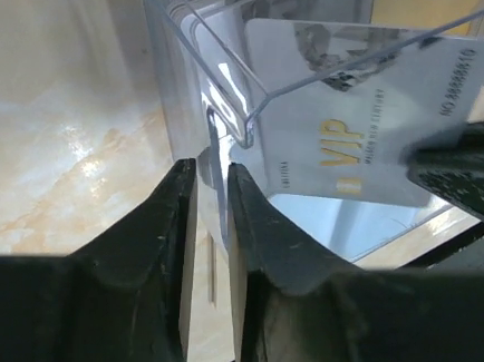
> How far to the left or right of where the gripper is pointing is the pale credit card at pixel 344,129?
About 3.8 centimeters right.
